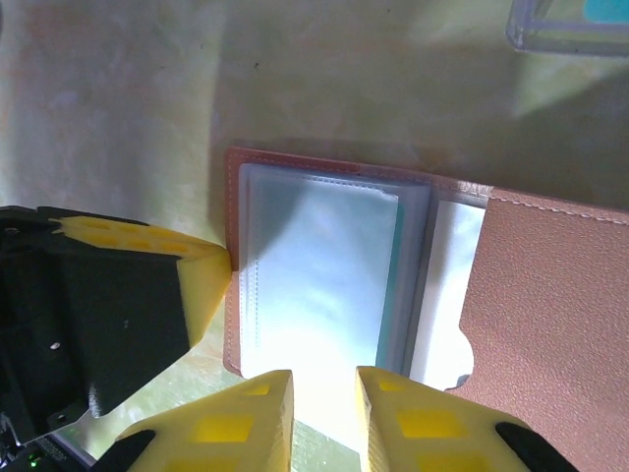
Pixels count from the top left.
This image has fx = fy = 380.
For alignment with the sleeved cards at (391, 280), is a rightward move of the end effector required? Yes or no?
Yes
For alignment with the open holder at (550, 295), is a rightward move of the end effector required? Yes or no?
Yes
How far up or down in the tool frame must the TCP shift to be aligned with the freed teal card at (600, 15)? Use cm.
Up: 8 centimetres
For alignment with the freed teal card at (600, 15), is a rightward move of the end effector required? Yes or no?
Yes
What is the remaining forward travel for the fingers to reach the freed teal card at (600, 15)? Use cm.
3 centimetres
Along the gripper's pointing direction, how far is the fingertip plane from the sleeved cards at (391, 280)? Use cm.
3 centimetres
